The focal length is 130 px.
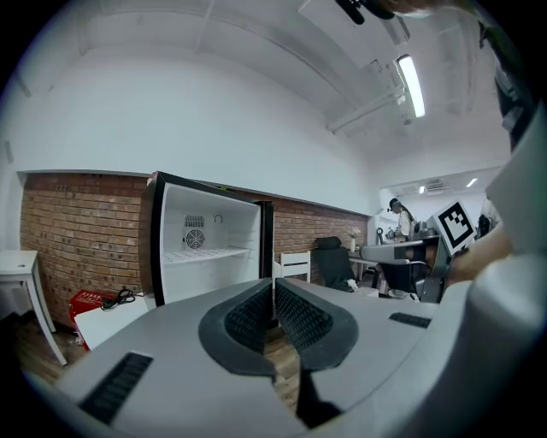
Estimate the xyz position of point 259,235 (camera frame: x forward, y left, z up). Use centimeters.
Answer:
(54.5, 5.8, -8.0)

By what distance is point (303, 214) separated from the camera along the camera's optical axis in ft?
5.013

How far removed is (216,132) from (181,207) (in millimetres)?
810

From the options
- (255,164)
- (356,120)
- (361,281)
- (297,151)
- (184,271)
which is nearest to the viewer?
(184,271)

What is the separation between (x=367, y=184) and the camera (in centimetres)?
269.5

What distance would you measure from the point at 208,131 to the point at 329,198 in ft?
5.184

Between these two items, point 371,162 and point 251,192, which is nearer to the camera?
point 251,192

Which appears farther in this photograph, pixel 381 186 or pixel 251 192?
pixel 381 186

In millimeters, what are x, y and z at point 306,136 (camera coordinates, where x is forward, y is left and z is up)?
(1530, -445, 1075)

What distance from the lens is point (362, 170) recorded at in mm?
2637

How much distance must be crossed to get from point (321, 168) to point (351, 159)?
129.9cm

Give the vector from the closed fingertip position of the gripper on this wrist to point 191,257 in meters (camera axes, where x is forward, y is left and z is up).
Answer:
(0.229, 0.253, -0.069)

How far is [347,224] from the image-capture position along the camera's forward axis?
2.127 meters

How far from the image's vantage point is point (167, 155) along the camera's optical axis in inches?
27.82

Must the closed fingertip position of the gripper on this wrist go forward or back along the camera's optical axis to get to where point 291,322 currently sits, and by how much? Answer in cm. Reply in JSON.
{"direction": "back", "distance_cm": 3.4}

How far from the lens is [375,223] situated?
260.1 cm

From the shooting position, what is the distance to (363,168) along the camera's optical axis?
8.873 feet

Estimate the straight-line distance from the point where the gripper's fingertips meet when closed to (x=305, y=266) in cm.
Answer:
137.4

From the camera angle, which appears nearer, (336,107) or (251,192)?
(251,192)

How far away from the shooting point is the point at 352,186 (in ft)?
7.039

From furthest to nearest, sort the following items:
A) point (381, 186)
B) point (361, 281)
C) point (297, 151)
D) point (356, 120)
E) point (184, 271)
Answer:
1. point (381, 186)
2. point (361, 281)
3. point (356, 120)
4. point (297, 151)
5. point (184, 271)

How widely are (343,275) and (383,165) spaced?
10.475 feet

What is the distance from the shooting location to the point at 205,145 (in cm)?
85.7

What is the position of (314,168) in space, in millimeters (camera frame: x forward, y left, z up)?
(1551, -537, 627)

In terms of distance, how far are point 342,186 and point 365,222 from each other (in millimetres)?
1446

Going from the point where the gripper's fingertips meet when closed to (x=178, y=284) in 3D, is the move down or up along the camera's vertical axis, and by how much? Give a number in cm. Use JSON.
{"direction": "down", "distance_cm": 21.6}

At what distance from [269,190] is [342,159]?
1.738m
